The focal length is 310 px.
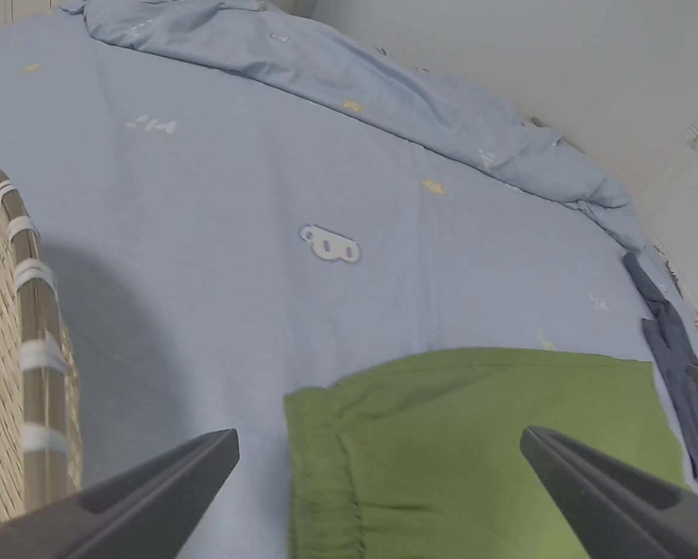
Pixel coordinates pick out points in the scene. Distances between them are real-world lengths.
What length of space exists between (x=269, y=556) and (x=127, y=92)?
445 millimetres

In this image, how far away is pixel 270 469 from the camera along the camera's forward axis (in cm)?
13.7

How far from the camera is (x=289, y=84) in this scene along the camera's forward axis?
39.5cm

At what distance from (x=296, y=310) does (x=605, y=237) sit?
2.485 feet

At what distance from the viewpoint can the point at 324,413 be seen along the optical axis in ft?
0.489

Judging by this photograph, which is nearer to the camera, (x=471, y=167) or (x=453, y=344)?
(x=453, y=344)

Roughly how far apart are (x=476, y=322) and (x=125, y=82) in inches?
18.83

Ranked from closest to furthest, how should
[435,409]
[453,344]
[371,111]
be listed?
[435,409], [453,344], [371,111]

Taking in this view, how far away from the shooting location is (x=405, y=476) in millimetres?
138

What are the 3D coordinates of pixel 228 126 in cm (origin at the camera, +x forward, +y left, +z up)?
(30.1, 13.0, 16.2)

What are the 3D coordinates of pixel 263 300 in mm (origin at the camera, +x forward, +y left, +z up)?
(195, 55, -13)

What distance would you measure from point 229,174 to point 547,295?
364mm

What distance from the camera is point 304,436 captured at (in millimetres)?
138

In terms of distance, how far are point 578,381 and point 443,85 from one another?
58.9 centimetres

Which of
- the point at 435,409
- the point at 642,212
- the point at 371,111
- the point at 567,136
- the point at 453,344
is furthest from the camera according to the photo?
the point at 567,136

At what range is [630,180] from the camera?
37.79 inches

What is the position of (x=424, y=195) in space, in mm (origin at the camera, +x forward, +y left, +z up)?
(348, -87, 100)

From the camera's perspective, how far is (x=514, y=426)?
7.11 inches

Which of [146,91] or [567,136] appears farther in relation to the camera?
[567,136]

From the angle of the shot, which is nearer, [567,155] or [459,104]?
[459,104]

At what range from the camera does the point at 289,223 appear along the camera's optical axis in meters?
0.244

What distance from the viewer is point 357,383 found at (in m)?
0.168

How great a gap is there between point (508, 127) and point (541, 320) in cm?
43.5
